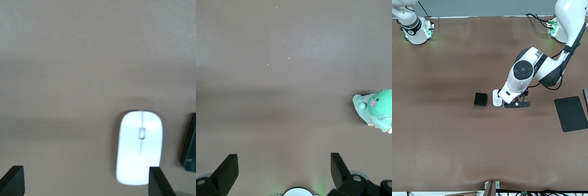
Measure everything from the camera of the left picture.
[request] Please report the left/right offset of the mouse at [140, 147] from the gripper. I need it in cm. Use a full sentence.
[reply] The side-to-side move that centers the gripper on the mouse at [140, 147] is 6.3 cm to the right.
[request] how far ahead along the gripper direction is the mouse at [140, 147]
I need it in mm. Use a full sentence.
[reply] The axial distance from the jaws to the mouse at [140, 147] is 112 mm.
